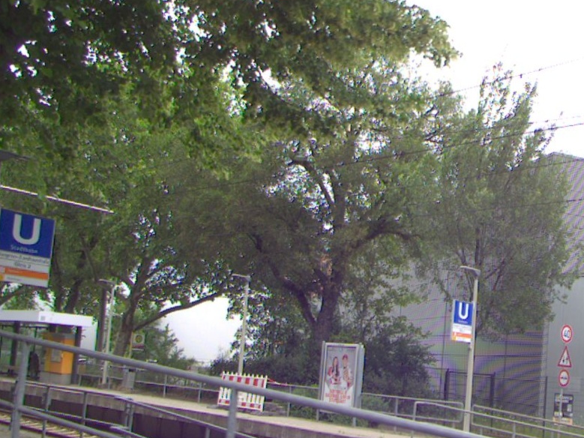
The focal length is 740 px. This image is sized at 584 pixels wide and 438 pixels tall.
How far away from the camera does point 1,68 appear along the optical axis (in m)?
7.29

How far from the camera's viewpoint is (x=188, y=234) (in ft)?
120

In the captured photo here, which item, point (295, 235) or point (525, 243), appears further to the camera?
point (295, 235)

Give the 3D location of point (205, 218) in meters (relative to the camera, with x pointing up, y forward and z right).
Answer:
(-0.04, 31.66, -3.42)

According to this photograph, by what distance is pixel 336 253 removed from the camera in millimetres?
29465

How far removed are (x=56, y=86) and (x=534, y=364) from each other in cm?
2844

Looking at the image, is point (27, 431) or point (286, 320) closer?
point (27, 431)

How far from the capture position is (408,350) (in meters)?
38.0

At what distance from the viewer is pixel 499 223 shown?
2323 centimetres

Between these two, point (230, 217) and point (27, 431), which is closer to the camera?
point (27, 431)

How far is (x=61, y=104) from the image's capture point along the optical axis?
25.5 feet

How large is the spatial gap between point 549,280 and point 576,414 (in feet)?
28.7

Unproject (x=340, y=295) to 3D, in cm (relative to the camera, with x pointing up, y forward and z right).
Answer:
(-337, 3432, 226)

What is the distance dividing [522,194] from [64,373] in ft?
63.8

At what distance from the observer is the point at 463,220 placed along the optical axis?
24.9 metres

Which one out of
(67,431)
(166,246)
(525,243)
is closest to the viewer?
(525,243)

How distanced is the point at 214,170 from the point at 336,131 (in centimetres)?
280

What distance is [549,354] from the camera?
31.3 metres

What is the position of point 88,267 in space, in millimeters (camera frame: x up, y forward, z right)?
(-3058, 48948, -12243)

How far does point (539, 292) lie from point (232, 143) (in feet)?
65.9

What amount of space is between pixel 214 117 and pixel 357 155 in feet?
66.6

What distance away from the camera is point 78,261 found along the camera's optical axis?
50.3 m

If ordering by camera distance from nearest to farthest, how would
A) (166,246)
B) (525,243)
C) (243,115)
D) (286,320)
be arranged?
(243,115)
(525,243)
(166,246)
(286,320)
